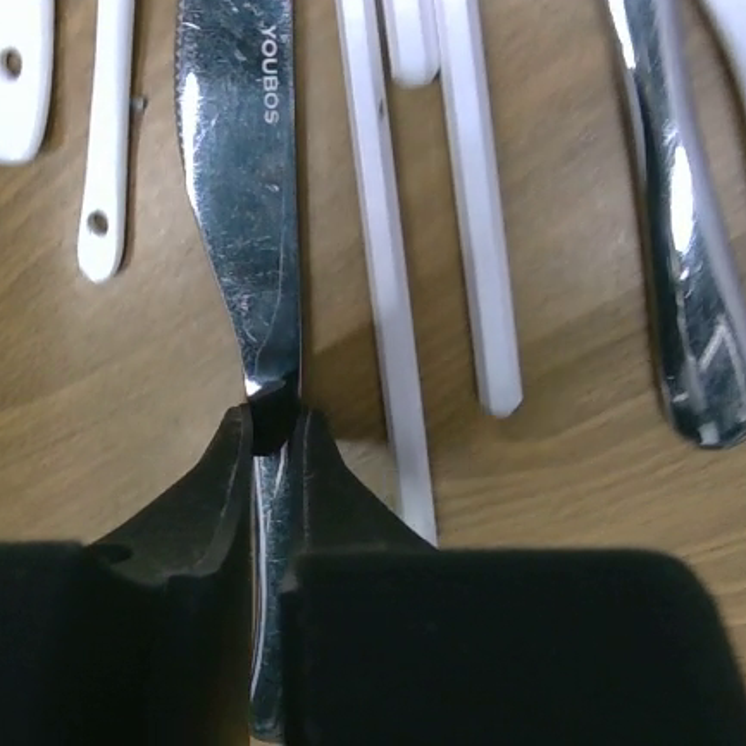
1. Taking error as where the robot ended minus where it should be, in image x increasing rightward: if it should be at the white plastic handle at column 2, row 124 but ended at the silver knife at column 236, row 74, is the error negative or positive? Return JSON.
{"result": "positive"}
2. Does the silver knife at column 236, row 74 appear somewhere other than left of the photo's centre? Return JSON.
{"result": "no"}
